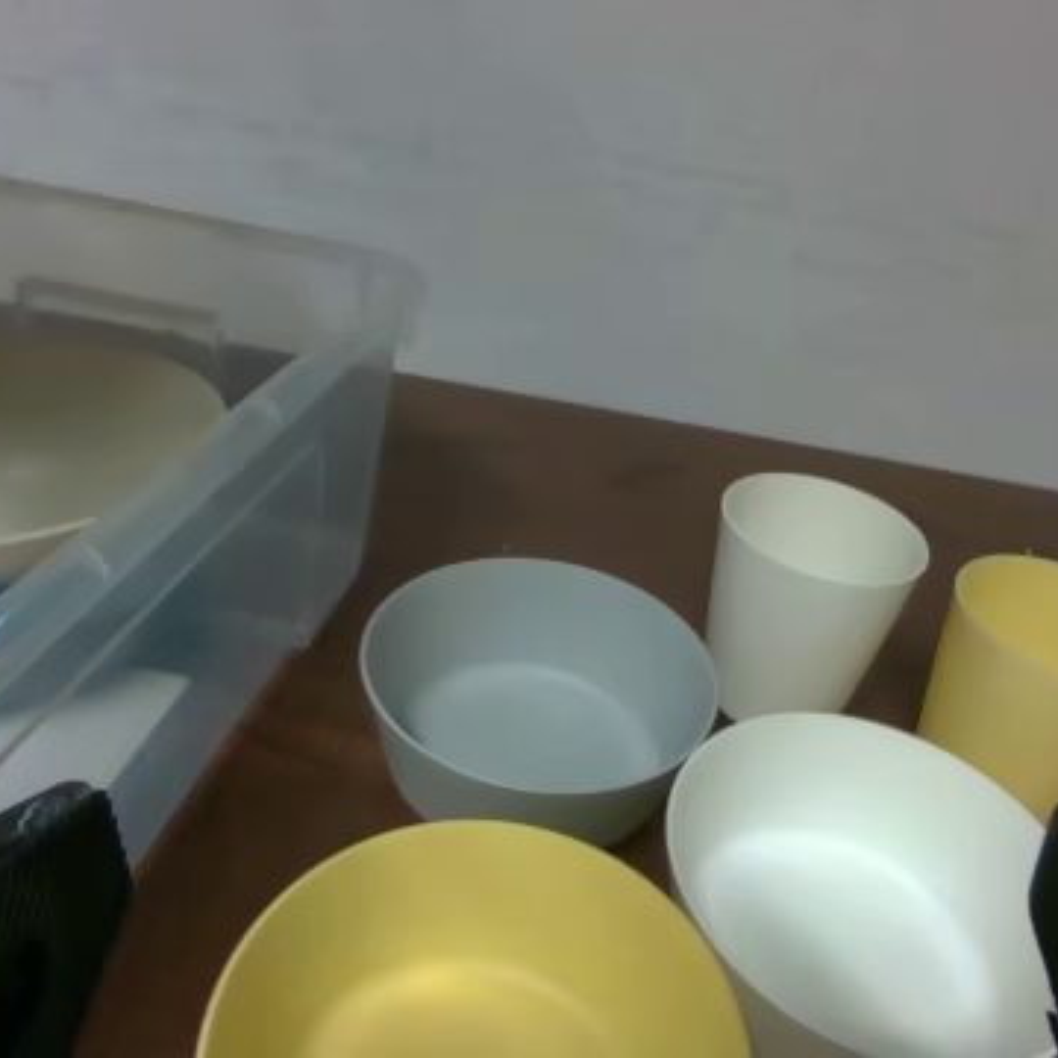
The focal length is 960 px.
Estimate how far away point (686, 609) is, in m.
0.441
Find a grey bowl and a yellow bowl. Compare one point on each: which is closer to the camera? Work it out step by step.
Grey bowl: at (536, 671), depth ≈ 38.1 cm
Yellow bowl: at (471, 941), depth ≈ 26.2 cm
Comparison: 26.2 < 38.1
Closer to the camera: yellow bowl
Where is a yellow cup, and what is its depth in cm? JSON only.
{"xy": [1027, 680], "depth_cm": 29.7}
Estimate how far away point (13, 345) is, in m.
0.383
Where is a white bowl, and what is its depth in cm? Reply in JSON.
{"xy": [856, 850], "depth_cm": 31.8}
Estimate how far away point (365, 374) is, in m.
0.328
